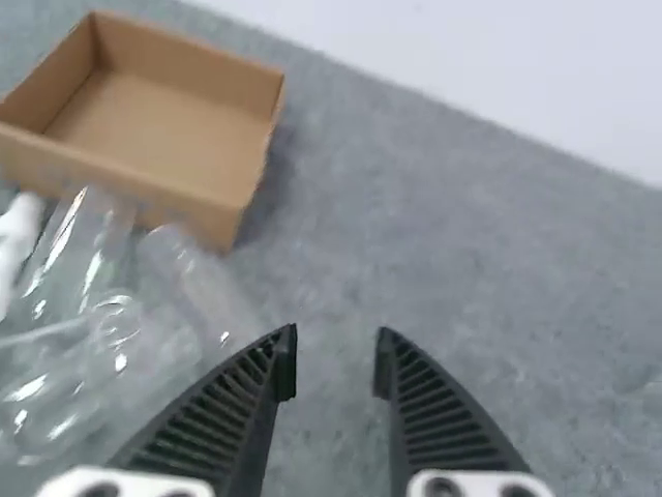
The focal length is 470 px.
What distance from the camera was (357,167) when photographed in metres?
0.419

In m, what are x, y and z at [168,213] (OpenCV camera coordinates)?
(-0.118, -0.024, 0.320)

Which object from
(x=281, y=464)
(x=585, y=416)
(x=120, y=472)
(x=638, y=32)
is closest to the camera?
(x=120, y=472)

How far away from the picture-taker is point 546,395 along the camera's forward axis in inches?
13.77

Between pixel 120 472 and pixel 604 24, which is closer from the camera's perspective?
pixel 120 472

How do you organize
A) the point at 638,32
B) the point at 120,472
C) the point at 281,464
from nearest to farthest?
the point at 120,472
the point at 281,464
the point at 638,32

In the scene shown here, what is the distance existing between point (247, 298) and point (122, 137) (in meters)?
0.163

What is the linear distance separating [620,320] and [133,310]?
399 mm

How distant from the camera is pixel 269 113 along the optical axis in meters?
0.410

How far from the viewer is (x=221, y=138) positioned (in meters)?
0.387

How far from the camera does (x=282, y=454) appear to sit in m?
0.269

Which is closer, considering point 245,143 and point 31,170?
point 31,170

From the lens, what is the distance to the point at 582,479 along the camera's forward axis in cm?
32.1

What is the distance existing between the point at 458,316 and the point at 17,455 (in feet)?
0.951

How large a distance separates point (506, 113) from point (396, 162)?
169 millimetres

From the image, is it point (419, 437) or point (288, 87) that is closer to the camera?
point (419, 437)

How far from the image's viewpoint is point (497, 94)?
0.506 metres

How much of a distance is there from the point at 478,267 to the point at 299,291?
0.534 feet

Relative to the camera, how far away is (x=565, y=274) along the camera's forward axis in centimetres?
42.8

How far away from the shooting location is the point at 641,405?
37.3 cm

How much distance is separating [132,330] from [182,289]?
3.9cm

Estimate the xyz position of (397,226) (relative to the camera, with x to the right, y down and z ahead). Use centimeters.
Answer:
(4.8, -2.0, 39.5)

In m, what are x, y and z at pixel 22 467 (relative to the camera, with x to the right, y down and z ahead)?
(-0.157, 0.107, 0.228)
